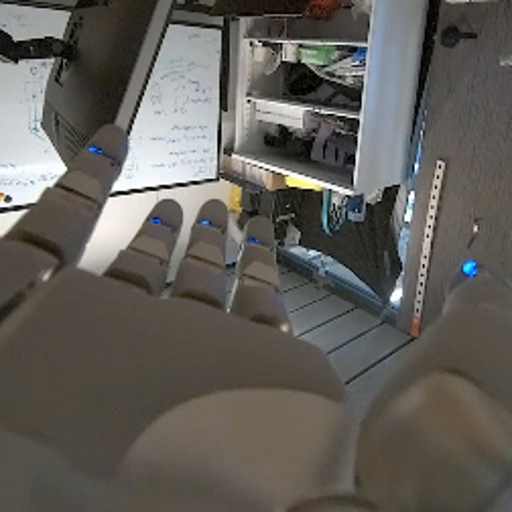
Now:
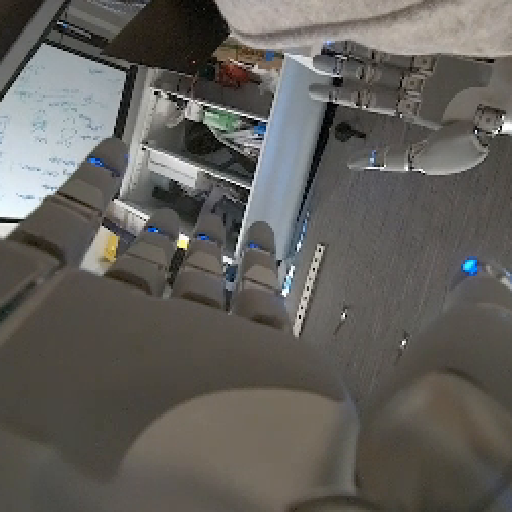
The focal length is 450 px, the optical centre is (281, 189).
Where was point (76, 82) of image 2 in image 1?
[178, 51]
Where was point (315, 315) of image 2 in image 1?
[445, 232]
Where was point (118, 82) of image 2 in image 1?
[215, 41]
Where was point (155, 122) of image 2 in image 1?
[254, 72]
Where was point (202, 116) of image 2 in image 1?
[298, 56]
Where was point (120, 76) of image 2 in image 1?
[216, 34]
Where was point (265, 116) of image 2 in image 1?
[363, 40]
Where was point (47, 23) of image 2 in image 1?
out of view
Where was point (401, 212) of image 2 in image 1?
out of view
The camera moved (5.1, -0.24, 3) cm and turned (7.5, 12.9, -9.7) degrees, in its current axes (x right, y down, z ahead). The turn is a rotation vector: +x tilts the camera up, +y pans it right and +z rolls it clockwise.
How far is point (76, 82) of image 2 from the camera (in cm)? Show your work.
Same point in image 1: (178, 51)
Lens distortion: small, but non-square pixels can throw off triangulation
Depth by eye ≈ 200.0 cm
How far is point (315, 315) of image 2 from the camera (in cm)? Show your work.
Same point in image 1: (445, 232)
Lens distortion: small, but non-square pixels can throw off triangulation
Depth by eye ≈ 211.5 cm
